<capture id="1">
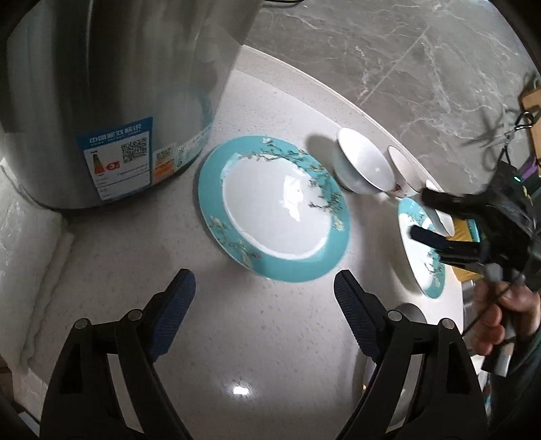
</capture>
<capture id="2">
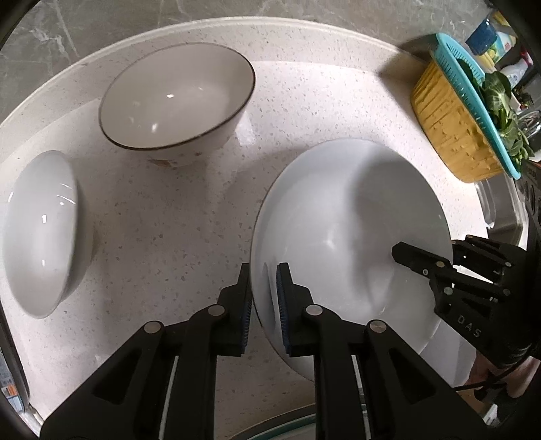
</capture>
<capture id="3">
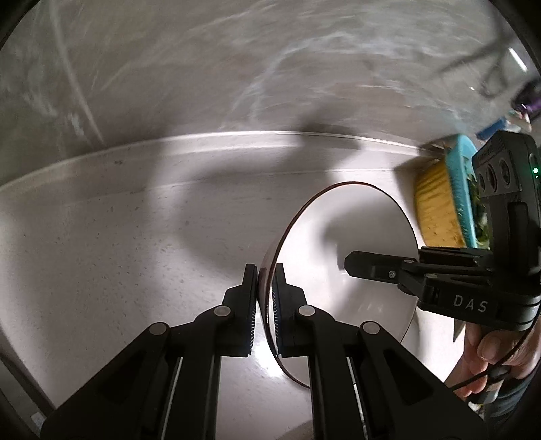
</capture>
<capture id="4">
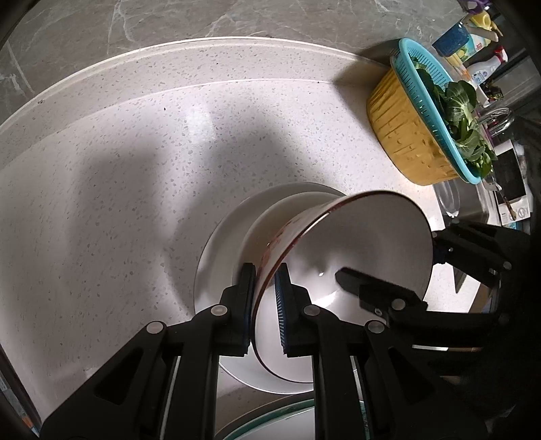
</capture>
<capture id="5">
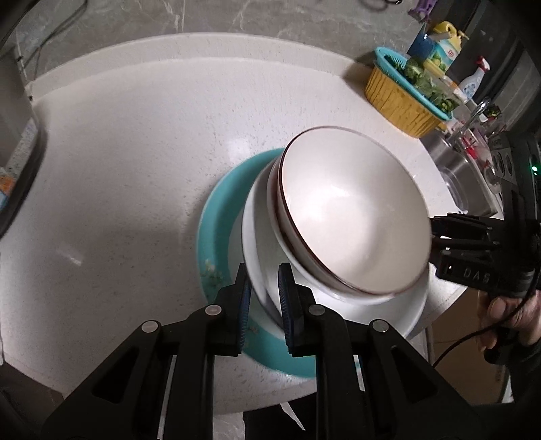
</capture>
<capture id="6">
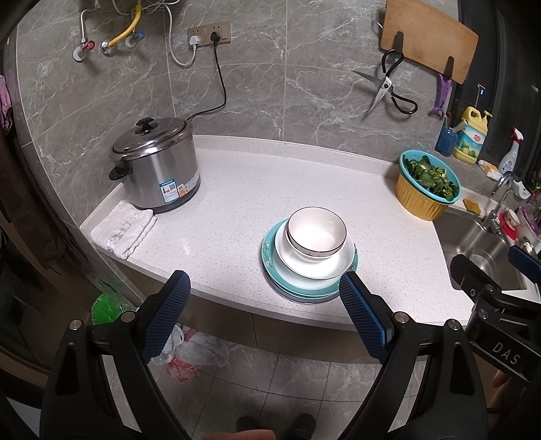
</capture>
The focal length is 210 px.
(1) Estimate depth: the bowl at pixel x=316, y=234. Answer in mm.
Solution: 509 mm
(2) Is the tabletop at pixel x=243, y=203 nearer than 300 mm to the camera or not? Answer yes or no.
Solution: no
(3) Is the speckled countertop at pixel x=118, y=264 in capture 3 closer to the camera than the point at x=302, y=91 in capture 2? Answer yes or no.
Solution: yes
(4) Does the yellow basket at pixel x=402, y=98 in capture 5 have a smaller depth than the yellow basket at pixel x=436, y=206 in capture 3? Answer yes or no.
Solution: no
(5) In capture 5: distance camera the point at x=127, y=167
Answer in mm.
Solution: 244 mm
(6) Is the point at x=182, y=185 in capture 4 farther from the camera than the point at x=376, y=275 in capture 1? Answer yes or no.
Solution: no
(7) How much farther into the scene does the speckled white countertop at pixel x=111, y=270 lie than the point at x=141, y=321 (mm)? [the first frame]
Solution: 102 mm
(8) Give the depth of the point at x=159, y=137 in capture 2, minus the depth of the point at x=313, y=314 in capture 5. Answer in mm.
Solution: 120 mm
